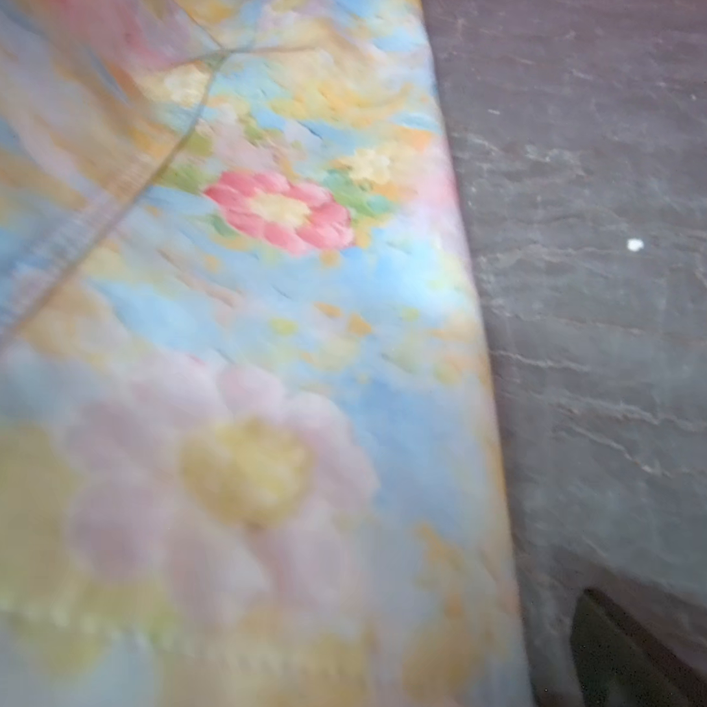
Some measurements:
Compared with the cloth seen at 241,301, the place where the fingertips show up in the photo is lower.
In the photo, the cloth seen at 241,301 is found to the left of the gripper.
